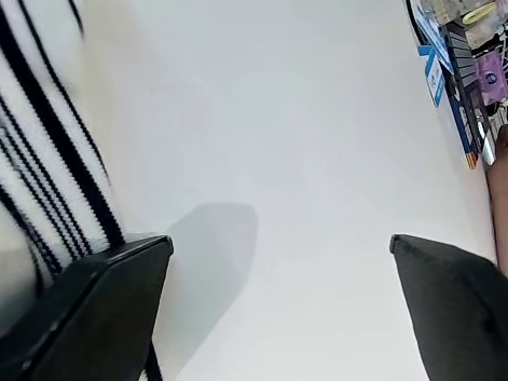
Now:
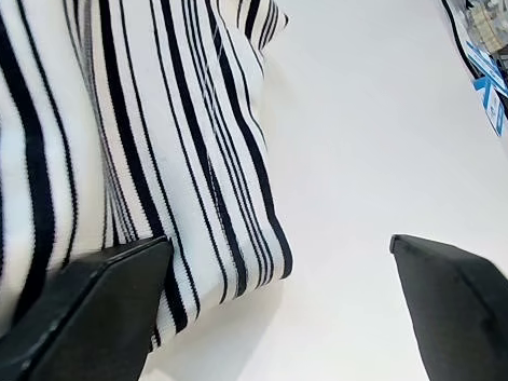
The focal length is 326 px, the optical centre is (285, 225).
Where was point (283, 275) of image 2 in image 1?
moved
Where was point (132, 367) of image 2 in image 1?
on the gripper
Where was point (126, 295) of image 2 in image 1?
on the gripper
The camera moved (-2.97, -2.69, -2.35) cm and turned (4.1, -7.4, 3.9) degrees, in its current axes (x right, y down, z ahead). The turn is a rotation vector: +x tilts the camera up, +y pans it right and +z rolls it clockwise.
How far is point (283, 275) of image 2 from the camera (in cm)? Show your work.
Same point in image 1: it moved, so can't triangulate
Depth by eye ≈ 12.5 cm
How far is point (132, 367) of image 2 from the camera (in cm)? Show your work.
Same point in image 1: it moves with the camera, so can't triangulate
Depth by eye ≈ 7.7 cm
